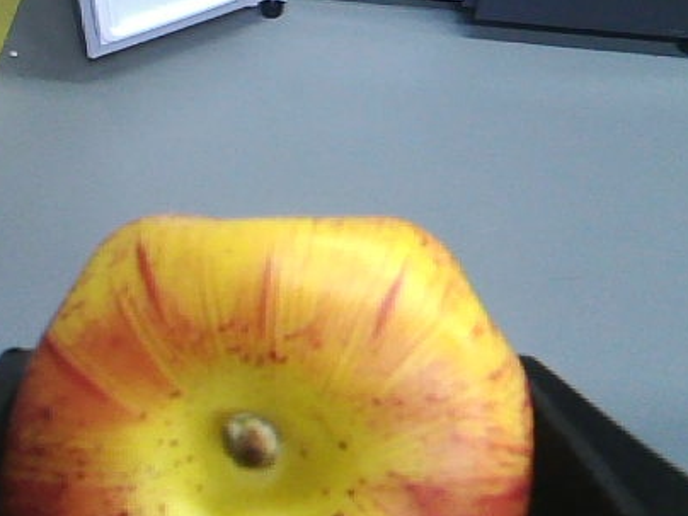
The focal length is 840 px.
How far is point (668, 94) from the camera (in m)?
1.556
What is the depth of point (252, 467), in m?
0.097
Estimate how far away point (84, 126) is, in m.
1.457
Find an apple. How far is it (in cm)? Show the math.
Pixel: (269, 433)
Opposite edges: (9, 427), (530, 427)
Size in pixels = 530 − 9 = 521 px
Actual size ≈ 6.1 cm
Depth = focal length × actual size / size in pixels = 840 × 6.1 / 521 = 9.8 cm
